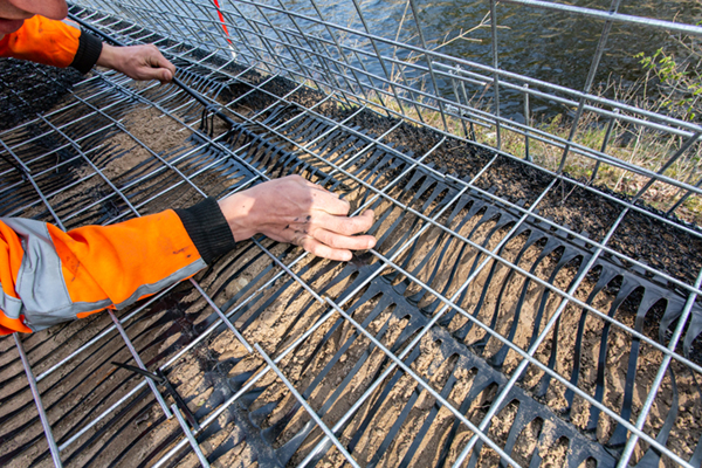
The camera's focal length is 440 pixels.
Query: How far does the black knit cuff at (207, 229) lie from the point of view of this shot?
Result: 59.2 centimeters
